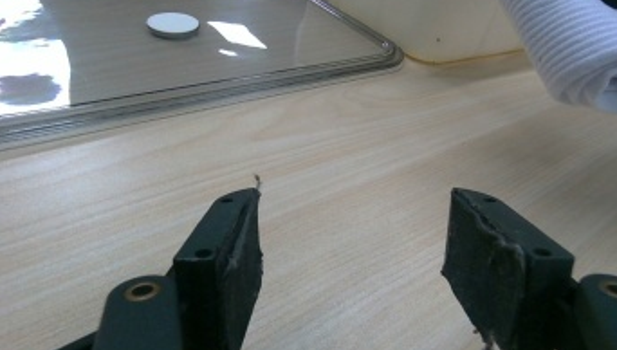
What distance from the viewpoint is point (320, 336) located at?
0.128m

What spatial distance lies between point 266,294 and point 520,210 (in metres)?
0.135

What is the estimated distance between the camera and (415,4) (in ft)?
0.936

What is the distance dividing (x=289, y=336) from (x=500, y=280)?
7.6 centimetres

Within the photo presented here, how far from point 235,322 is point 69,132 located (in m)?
0.156

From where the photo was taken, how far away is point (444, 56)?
0.982ft

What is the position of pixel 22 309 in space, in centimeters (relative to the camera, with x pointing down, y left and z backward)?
(4.2, 8.8, -12.1)

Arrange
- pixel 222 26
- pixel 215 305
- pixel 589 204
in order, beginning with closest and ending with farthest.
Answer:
1. pixel 215 305
2. pixel 589 204
3. pixel 222 26

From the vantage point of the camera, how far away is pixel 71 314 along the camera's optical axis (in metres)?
0.122

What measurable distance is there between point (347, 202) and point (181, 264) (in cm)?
11.6

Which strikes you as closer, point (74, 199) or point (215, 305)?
point (215, 305)

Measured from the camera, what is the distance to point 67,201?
6.16 inches

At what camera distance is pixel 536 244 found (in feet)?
0.228

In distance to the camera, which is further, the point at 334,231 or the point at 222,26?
the point at 222,26

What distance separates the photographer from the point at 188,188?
171 mm

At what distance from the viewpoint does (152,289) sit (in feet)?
0.224

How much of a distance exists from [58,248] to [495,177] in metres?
0.204

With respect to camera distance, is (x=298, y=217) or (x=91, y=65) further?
(x=91, y=65)

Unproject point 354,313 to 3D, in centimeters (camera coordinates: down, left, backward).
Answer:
(4.9, -1.6, -13.6)

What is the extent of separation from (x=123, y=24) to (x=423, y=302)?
0.271 meters

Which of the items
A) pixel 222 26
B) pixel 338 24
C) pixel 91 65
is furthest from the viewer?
pixel 338 24

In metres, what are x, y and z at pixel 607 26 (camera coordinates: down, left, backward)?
(-0.056, -0.112, -0.144)

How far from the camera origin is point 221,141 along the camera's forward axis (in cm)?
19.9
